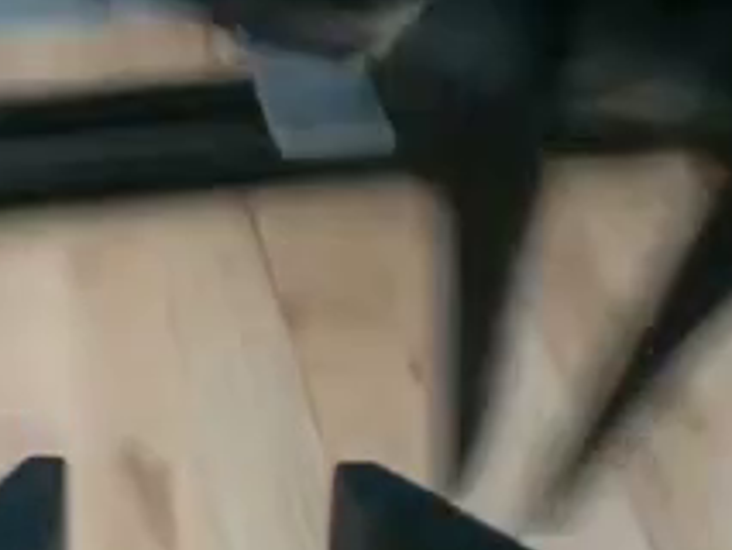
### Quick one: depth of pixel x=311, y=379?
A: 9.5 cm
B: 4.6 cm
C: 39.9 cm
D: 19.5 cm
C

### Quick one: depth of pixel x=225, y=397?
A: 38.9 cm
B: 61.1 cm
A

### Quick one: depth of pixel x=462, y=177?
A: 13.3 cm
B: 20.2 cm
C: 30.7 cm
B

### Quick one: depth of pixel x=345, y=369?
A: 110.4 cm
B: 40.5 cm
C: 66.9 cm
B

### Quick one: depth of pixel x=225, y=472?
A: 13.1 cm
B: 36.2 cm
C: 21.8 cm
B

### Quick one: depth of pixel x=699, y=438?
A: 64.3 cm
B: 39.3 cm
B

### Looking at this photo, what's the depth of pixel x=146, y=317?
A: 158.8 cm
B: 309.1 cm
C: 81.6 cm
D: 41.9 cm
D

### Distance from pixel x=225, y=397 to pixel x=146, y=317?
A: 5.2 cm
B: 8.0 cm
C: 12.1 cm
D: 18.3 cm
A

